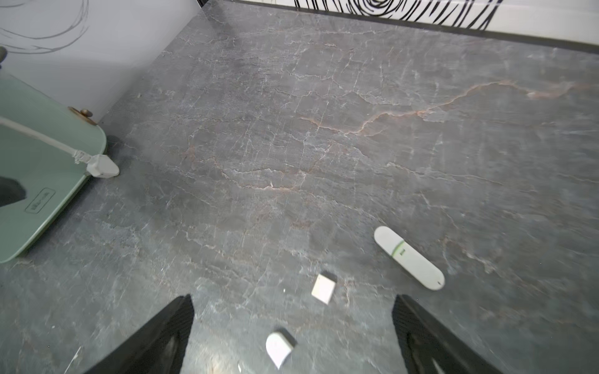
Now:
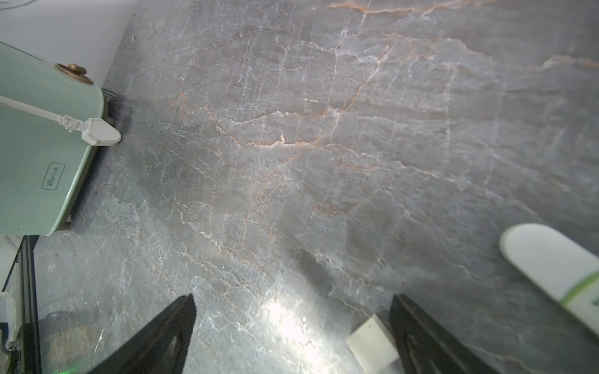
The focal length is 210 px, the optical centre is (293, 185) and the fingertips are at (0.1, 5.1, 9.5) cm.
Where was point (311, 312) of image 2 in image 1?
[288, 284]
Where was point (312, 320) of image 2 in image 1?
[289, 290]
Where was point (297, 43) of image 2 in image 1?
[281, 133]
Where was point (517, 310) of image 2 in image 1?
[380, 264]
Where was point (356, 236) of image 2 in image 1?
[314, 238]
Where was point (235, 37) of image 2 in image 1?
[238, 118]
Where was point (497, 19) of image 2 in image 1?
[371, 143]
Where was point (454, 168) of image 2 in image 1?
[357, 204]
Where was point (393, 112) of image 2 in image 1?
[331, 176]
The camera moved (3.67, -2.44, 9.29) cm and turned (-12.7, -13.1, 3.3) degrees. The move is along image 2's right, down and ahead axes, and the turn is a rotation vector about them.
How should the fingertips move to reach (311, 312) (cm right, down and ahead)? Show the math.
Same point in image 1: (288, 284)
Lens distortion: small
Corrected for the turn = (288, 284) rotated by (12.7, 13.1, -3.3) degrees = (340, 232)
Parallax in y = 232 − 312 = -80 px
Pixels from centre = 232 − 185 = 47 px
Depth = (focal length × move down − pixels from centre × move ahead) / parallax = (210 × (-2.44) − 47 × 9.29) / (-80) = (-512.4 − 436.63) / (-80) = -949.03 / (-80) = 11.9 cm
Right of the camera ≈ 1.0 cm
Down from the camera ≈ 6.7 cm
From the fingertips = (right, down, depth) − fingertips = (1.0, 6.7, 11.9) − (0.1, 5.1, 9.5) = (0.9, 1.6, 2.4) cm
Is that point where the fingertips would close? no
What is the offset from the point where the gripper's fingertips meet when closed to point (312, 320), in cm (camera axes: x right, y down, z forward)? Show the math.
Same point in image 1: (289, 290)
Lens distortion: small
Corrected for the turn = (289, 290) rotated by (12.7, 13.1, -3.3) degrees = (341, 237)
Parallax in y = 237 − 320 = -83 px
Pixels from centre = 237 − 185 = 52 px
Depth = (focal length × move down − pixels from centre × move ahead) / parallax = (210 × (-2.44) − 52 × 9.29) / (-83) = (-512.4 − 483.08) / (-83) = -995.48 / (-83) = 12.0 cm
Right of the camera ≈ 1.1 cm
Down from the camera ≈ 7.2 cm
From the fingertips = (right, down, depth) − fingertips = (1.1, 7.2, 12.0) − (0.1, 5.1, 9.5) = (1.0, 2.1, 2.5) cm
Is that point where the fingertips would close? no
